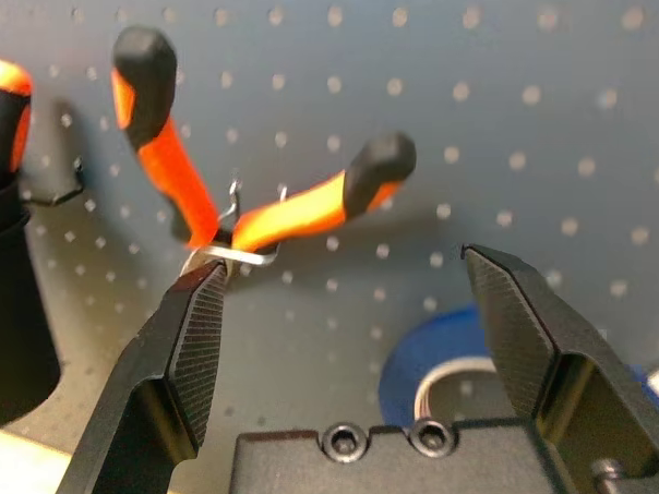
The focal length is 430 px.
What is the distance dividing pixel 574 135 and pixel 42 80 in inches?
9.34

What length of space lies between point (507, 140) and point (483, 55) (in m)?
0.03

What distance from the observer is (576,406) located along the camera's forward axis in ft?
0.25

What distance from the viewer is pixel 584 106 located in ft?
0.50

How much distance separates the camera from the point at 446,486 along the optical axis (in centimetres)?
5.4

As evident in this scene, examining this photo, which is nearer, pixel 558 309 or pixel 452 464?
pixel 452 464

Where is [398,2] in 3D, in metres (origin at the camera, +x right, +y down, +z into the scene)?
(0.025, -0.087, 0.152)

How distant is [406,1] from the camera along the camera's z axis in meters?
0.15

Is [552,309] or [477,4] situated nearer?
[552,309]

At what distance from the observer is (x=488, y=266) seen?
10.8cm

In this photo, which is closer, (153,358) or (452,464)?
(452,464)

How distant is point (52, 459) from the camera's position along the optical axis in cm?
38.8

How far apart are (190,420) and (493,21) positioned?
0.15 metres

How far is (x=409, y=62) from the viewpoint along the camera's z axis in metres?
0.16

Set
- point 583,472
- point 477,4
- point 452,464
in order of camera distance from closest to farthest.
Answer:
point 452,464 → point 583,472 → point 477,4

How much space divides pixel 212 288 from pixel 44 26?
170 mm

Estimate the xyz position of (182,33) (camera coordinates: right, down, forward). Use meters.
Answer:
(-0.063, -0.091, 0.180)

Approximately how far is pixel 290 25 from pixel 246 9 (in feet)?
0.06

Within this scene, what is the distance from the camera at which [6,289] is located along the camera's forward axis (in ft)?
0.59

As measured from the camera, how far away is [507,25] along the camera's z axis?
0.479ft

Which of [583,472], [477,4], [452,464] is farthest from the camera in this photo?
[477,4]

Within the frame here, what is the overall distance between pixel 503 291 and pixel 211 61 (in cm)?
15.2

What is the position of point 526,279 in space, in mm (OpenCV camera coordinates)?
(43, 7, 95)
